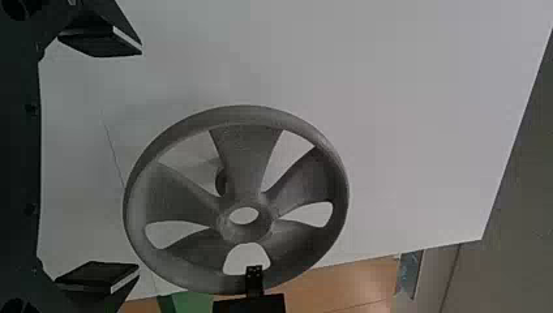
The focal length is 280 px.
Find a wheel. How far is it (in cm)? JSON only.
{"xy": [163, 197], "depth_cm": 35.4}
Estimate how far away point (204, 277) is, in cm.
42.1
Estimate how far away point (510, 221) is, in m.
1.259
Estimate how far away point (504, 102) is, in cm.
55.7
